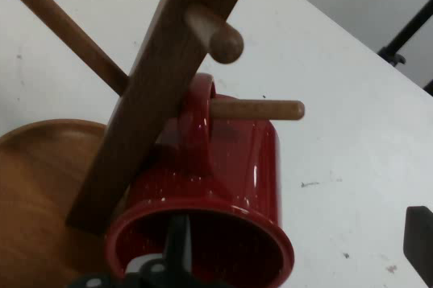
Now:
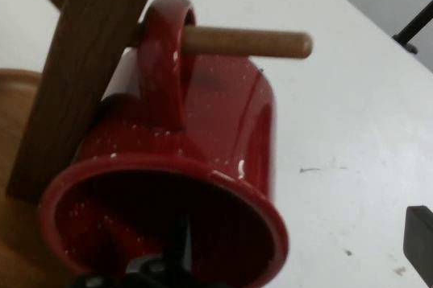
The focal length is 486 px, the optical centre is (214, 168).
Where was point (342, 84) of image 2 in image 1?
[335, 104]
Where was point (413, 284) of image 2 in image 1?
[404, 279]
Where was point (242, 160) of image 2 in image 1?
[255, 195]
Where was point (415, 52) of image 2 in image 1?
[403, 62]
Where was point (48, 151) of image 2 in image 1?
[104, 191]
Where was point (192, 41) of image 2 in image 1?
[216, 110]
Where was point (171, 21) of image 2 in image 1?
[200, 96]
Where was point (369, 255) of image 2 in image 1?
[365, 256]
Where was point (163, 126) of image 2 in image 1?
[196, 175]
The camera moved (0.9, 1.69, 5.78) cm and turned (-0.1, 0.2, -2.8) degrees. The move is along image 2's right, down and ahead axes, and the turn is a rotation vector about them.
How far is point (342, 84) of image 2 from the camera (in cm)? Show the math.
In image 1: (335, 104)
Lens distortion: small
Corrected for the turn = (335, 104) rotated by (0.1, -0.2, 2.8) degrees = (336, 109)
Disparity in y = 109 − 84 = 25 px
Pixels from centre = 109 − 168 = -59 px
Depth = (focal length × move down − pixels from centre × move ahead) ÷ disparity = (486 × 1.69 − (-59) × 5.78) ÷ 25 = (821.34 − (-341.02)) ÷ 25 = 1162.36 ÷ 25 = 46.5 cm
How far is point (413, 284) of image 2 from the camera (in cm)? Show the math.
In image 1: (404, 279)
Lens distortion: small
Corrected for the turn = (404, 279) rotated by (0.1, -0.2, 2.8) degrees = (396, 287)
Disparity in x = 396 − 413 = -17 px
Pixels from centre = 396 − 214 = 182 px
Depth = (focal length × move right − pixels from centre × move ahead) ÷ disparity = (486 × 0.9 − 182 × 5.78) ÷ (-17) = (437.4 − 1051.96) ÷ (-17) = -614.56 ÷ (-17) = 36.2 cm
